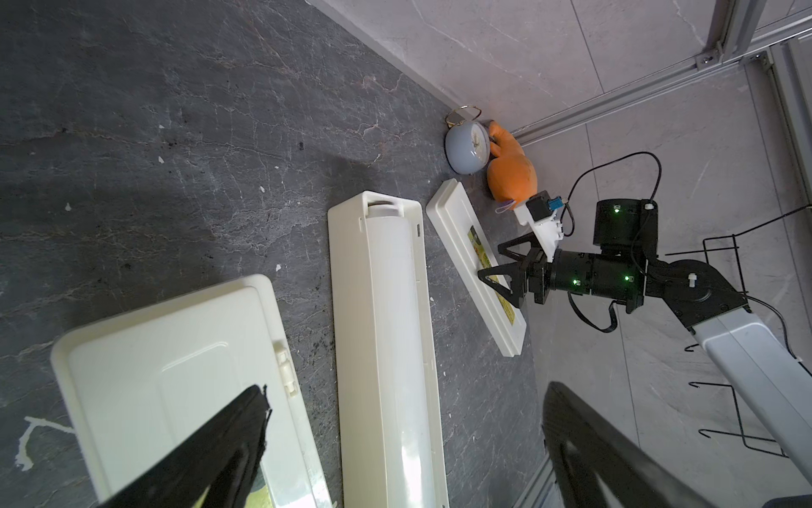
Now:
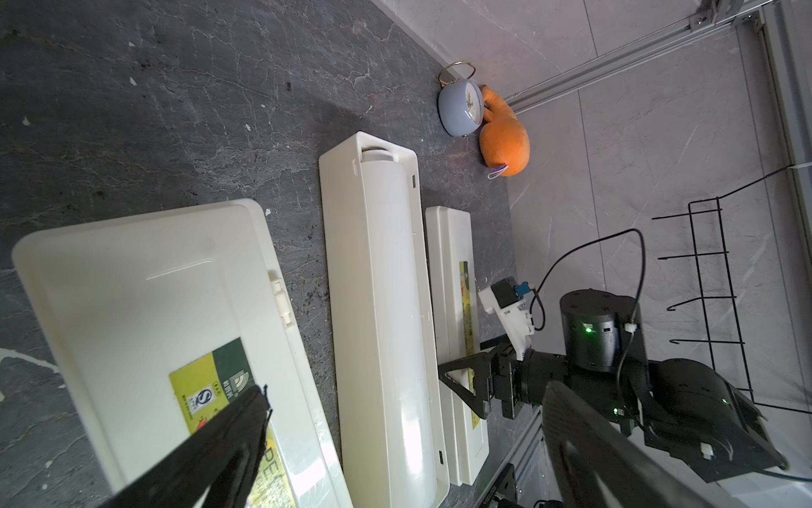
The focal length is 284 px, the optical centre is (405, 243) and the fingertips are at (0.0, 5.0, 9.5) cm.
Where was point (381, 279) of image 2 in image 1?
[385, 334]
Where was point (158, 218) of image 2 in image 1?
[177, 310]
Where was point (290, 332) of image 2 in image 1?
[293, 400]
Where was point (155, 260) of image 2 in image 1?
[173, 351]
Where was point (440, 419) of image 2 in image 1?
[443, 474]
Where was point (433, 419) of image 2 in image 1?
[436, 471]
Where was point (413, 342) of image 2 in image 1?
[417, 394]
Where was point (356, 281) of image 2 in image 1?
[360, 334]
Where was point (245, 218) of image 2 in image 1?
[255, 299]
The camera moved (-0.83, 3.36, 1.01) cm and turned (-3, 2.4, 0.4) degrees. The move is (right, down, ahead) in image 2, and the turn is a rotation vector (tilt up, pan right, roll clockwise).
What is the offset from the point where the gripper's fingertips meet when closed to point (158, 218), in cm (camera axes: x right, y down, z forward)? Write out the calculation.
In image 1: (177, 310)
Lens distortion: small
Without the rotation = (177, 310) rotated by (3, -2.4, -0.4) degrees = (160, 298)
Disparity in y = 298 - 218 = 80 px
Pixels from centre = 298 - 243 = 55 px
Depth = (focal length * move down - pixels from centre * move ahead) / disparity = (284 * 3.36 - 55 * 1.01) / 80 = (954.24 - 55.55) / 80 = 898.69 / 80 = 11.2 cm
Right of the camera = (x - centre x) * depth / focal length = (158 - 405) * 11.2 / 284 = -9.7 cm
Down from the camera = (y - centre y) * depth / focal length = (218 - 243) * 11.2 / 284 = -1.0 cm
From the fingertips = (right, down, depth) - fingertips = (-9.7, -1.0, 11.2) - (0.0, 5.0, 9.5) = (-9.7, -6.0, 1.7) cm
Between the fingers? no
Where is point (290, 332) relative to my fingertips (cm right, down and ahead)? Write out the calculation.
In image 1: (293, 400)
Lens distortion: small, but non-square pixels can throw off triangulation
Depth: about 17.0 cm
Right of the camera: about -6.9 cm
Down from the camera: about 5.0 cm
From the fingertips = (right, down, depth) - fingertips = (-6.9, 5.0, 17.0) - (0.0, 5.0, 9.5) = (-6.9, 0.0, 7.5) cm
Between the fingers? no
